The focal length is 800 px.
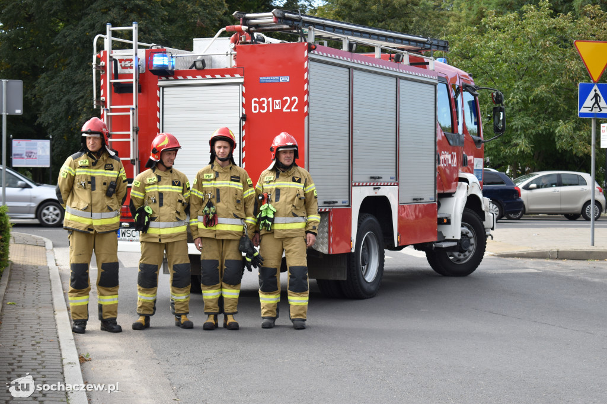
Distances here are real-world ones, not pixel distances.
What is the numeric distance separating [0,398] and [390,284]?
7.12m

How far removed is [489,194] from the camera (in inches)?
926

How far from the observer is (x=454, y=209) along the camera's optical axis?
11727 mm

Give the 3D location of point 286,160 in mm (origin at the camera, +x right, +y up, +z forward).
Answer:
(-165, 408, 7793)

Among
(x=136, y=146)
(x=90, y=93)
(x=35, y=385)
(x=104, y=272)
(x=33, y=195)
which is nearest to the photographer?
(x=35, y=385)

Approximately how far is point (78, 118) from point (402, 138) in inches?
671

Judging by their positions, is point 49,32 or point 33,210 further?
point 49,32

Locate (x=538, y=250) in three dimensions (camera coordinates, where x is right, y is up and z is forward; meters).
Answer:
(4.34, -0.90, 14.72)

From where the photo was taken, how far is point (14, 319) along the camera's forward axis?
754 cm

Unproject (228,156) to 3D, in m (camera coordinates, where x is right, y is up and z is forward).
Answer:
(-0.73, 0.44, 7.72)

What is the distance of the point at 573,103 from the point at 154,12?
50.8ft

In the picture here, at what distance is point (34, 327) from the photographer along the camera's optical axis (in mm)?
7195

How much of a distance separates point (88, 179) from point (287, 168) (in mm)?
1903

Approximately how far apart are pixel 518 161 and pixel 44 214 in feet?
62.7

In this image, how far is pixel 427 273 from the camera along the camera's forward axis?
12703 millimetres

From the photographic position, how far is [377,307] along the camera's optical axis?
360 inches

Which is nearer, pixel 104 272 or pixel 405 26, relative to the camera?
pixel 104 272

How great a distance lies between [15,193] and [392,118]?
41.7 ft

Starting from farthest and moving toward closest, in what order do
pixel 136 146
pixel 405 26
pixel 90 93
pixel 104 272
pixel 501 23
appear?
pixel 405 26 → pixel 501 23 → pixel 90 93 → pixel 136 146 → pixel 104 272

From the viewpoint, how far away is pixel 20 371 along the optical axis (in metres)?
5.60

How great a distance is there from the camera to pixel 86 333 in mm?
7496

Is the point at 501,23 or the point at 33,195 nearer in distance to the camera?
the point at 33,195

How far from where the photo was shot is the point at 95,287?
409 inches
